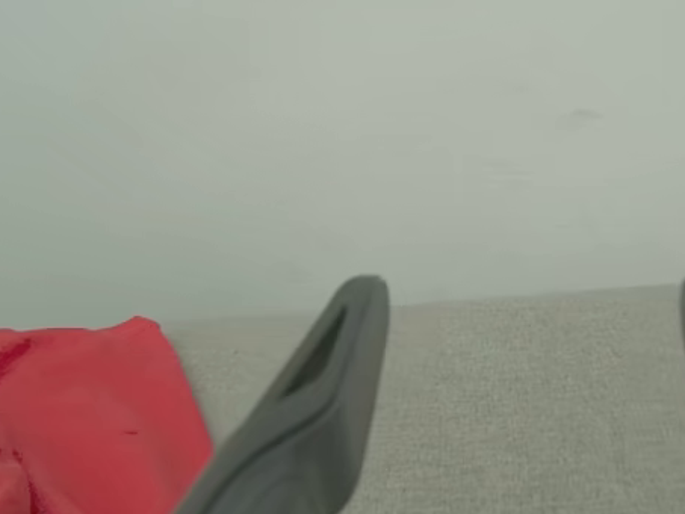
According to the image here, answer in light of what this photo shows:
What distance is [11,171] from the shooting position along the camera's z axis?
70.5 centimetres

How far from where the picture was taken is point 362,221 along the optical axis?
66.7 cm

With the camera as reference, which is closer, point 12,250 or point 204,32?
point 204,32

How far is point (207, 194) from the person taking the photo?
0.683m

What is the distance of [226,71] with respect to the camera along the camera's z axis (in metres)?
0.635

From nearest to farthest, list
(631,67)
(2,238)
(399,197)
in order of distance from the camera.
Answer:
(631,67) → (399,197) → (2,238)

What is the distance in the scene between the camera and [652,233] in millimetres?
622

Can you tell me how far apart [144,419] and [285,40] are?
35.1 cm

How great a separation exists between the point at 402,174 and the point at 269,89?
0.417ft

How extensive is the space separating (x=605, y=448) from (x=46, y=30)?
551 millimetres

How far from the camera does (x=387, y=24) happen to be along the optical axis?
595 millimetres

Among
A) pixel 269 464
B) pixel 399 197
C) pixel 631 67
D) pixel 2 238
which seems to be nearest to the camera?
pixel 269 464

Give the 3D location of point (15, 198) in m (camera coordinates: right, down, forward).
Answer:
(-0.274, -0.051, 0.715)

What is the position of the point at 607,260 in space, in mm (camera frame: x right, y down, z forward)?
(238, 3, 641)

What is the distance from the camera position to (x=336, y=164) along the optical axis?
650 millimetres

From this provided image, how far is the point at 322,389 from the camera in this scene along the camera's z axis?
8.9cm

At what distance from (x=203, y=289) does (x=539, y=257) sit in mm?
308

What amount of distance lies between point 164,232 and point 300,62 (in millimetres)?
199

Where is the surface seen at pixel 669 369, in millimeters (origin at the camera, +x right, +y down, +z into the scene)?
(164, 58, 351)

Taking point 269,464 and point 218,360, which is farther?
point 218,360

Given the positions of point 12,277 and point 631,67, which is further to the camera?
point 12,277

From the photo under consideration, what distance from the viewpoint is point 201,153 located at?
0.667 m

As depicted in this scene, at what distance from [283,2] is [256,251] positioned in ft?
0.716
